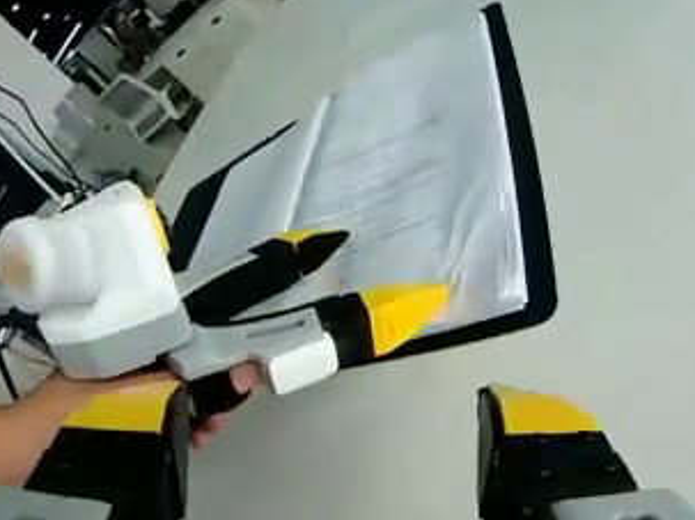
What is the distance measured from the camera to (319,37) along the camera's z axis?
2.259 ft

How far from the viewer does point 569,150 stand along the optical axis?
0.803ft

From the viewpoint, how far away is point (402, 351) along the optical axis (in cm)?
25.2

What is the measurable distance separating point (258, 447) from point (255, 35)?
3.443 ft

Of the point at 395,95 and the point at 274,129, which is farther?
the point at 274,129

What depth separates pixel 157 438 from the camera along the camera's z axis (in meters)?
0.084

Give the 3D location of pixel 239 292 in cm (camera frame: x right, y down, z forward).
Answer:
(-6.1, 1.9, 27.3)

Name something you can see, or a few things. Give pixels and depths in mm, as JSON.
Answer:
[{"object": "folder", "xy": [430, 161], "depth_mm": 311}]

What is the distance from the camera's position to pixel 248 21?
8.238 ft

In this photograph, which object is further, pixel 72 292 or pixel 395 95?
pixel 395 95

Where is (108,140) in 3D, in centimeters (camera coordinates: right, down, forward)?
(-190.3, -90.4, 344.3)

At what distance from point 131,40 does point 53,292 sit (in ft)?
17.269

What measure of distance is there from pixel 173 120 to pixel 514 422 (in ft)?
11.523

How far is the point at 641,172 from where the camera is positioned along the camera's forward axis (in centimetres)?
20.4

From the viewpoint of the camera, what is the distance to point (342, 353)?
0.690 feet

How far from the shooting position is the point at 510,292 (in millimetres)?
215

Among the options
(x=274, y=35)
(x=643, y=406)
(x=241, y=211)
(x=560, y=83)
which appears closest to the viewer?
(x=643, y=406)

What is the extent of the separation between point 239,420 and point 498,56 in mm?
323
